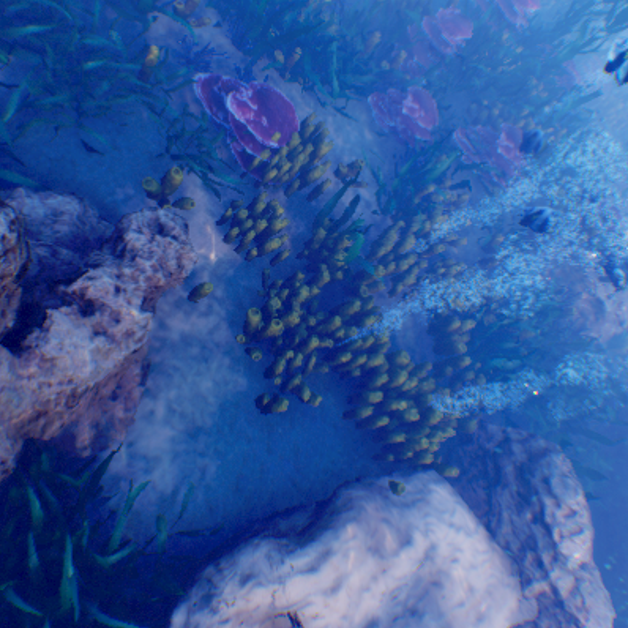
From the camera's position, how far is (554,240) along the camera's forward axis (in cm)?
995

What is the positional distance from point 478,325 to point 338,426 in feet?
11.1

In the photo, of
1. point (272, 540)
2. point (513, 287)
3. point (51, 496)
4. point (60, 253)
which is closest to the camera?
point (51, 496)

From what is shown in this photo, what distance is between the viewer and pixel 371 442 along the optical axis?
7.00 metres

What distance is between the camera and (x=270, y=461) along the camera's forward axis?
6.08 meters

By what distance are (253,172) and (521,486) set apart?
5.39 meters

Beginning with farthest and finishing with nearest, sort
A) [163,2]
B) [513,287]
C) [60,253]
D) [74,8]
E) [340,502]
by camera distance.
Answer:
[513,287], [163,2], [74,8], [340,502], [60,253]

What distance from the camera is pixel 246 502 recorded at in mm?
5776

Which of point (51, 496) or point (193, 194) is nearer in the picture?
point (51, 496)

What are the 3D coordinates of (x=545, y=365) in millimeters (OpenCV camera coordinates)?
(4055, 839, 9447)

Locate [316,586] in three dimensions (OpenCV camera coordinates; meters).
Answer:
(0.00, 2.43, 4.94)

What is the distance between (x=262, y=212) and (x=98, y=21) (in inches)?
129

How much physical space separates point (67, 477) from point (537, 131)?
339 inches

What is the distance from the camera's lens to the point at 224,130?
22.8 feet

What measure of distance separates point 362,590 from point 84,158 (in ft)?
18.2

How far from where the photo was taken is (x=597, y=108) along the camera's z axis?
15.3 meters

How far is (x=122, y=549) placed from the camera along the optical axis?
4539mm

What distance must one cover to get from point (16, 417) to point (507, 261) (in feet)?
27.4

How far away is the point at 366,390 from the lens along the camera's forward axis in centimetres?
674

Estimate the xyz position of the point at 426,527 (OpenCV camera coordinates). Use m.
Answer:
(1.25, 2.38, 6.21)

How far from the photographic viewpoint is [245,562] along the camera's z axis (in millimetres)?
4836

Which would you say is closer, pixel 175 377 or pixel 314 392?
pixel 175 377

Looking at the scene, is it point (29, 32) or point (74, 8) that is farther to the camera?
point (74, 8)
